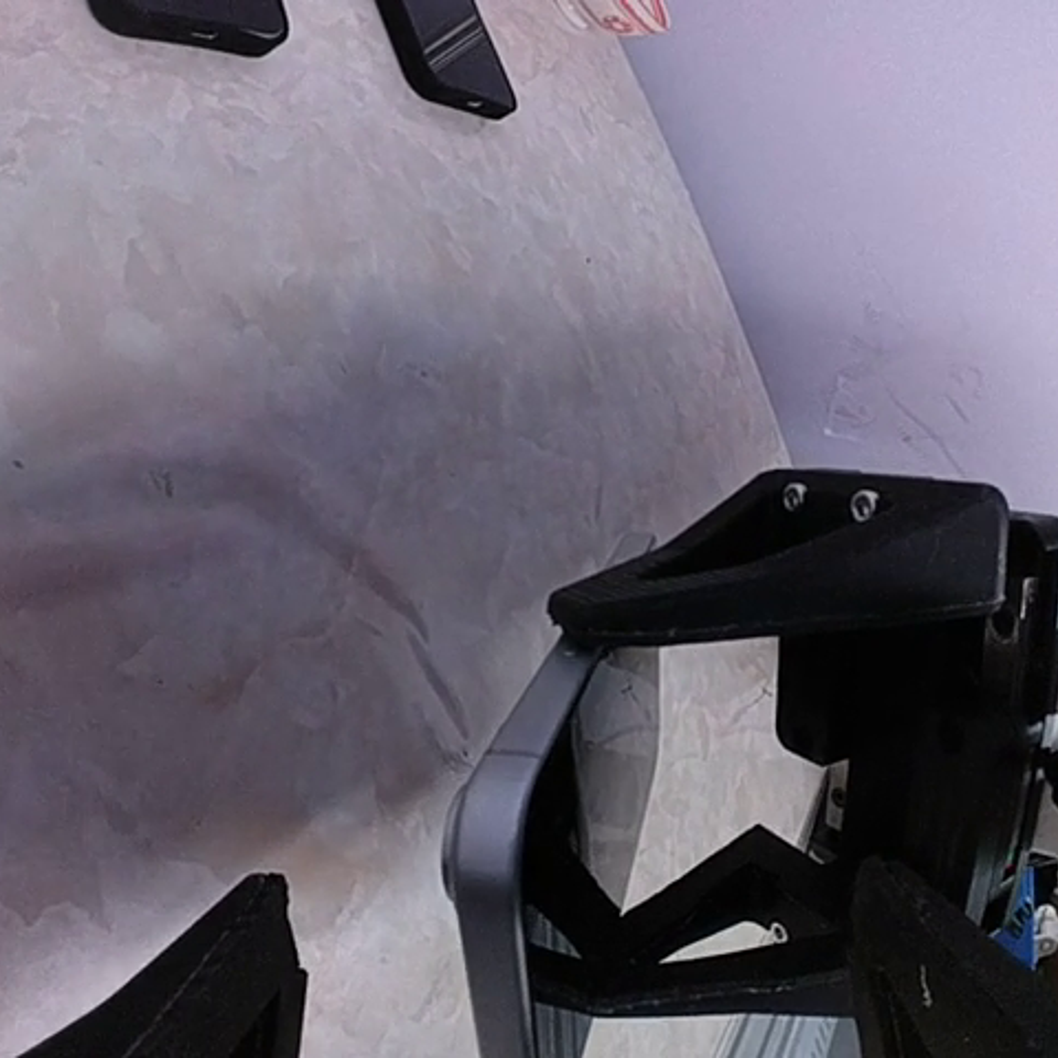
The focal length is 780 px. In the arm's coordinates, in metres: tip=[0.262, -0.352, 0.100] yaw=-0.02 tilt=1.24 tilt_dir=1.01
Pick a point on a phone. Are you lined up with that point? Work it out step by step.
Phone: at (594, 693)
Going straight down, the gripper lands at: (208, 895)
Offset right in the picture ≈ 0.014 m
Offset up in the picture ≈ 0.035 m
Picture right, in the arm's axes = (cos(yaw), sin(yaw)) = (cos(-0.02), sin(-0.02)) = (1.000, -0.020)
Picture up, in the arm's axes = (-sin(yaw), cos(yaw)) = (0.020, 1.000)
Move = offset right × picture right + offset up × picture up = 0.014 × (1.000, -0.020) + 0.035 × (0.020, 1.000) = (0.015, 0.035) m
Target = tip + move = (0.262, -0.352) + (0.015, 0.035) = (0.277, -0.317) m
Length of the move = √(0.015² + 0.035²) = 0.038 m
Lined up (within 0.02 m)? 0.038 ≥ 0.02, so no
